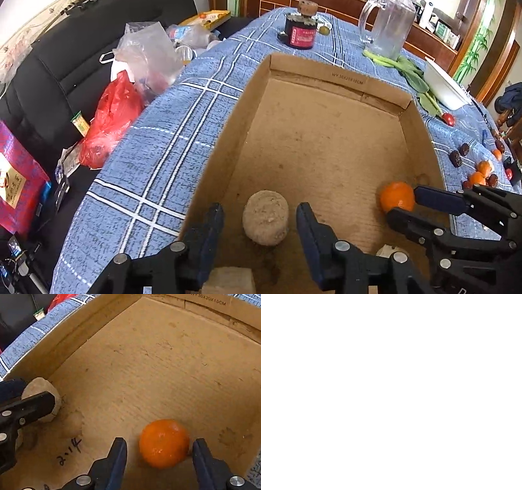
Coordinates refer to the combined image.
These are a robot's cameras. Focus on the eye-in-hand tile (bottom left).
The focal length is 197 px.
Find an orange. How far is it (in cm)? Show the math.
Position in the image: (163, 443)
Edge pixels: (138, 448), (190, 439)
Size in the image = √((190 − 138)² + (448 − 439)²) = 53 px
Actual size ≈ 3.4 cm
Depth = focal length × actual size / size in the image = 197 × 3.4 / 53 = 12.6 cm
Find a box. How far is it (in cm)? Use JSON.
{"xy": [212, 299], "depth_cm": 18.6}
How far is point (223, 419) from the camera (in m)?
0.148
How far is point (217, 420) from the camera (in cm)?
14.8
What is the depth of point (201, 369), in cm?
17.4
